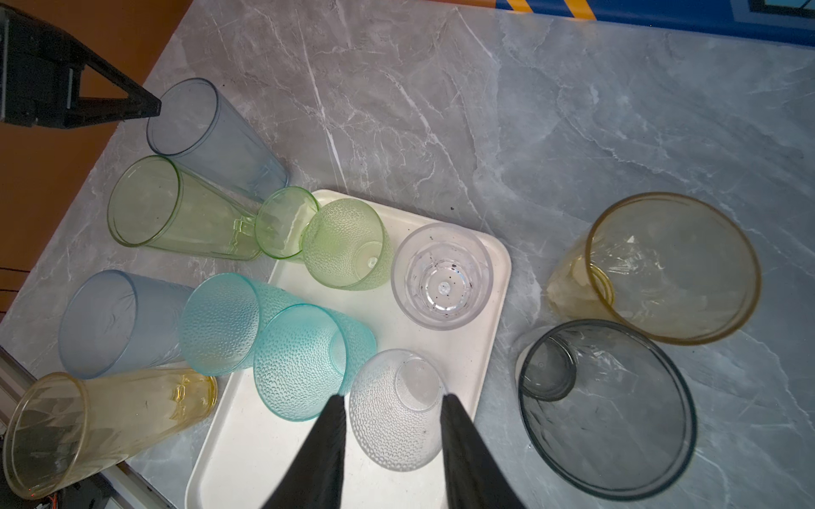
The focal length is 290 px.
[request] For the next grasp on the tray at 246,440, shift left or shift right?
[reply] Left, I think.
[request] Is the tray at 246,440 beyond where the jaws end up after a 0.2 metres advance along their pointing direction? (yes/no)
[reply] no
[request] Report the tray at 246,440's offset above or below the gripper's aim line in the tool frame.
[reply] Shift 0.245 metres down.
